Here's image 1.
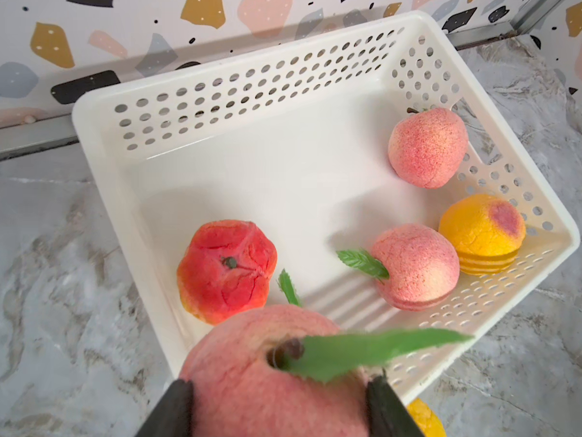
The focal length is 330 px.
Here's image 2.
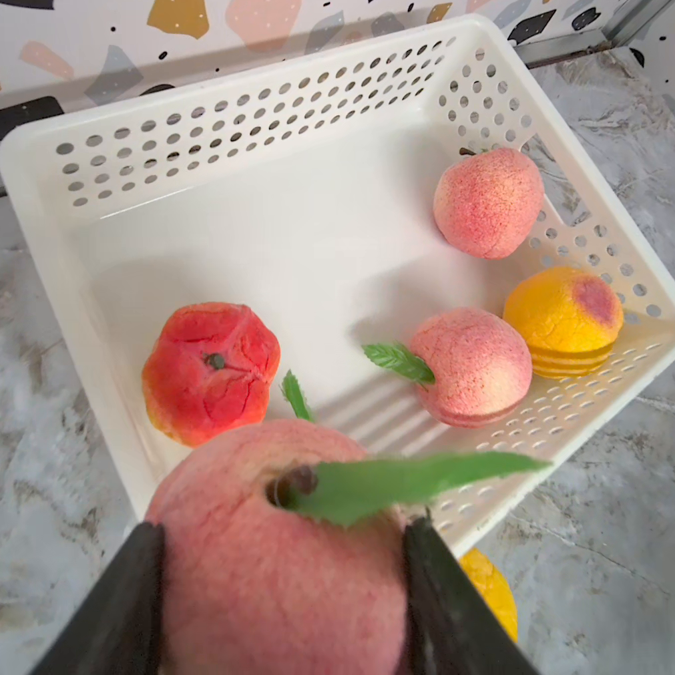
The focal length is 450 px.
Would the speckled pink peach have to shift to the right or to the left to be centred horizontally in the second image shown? left
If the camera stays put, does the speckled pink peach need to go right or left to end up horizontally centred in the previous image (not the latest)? left
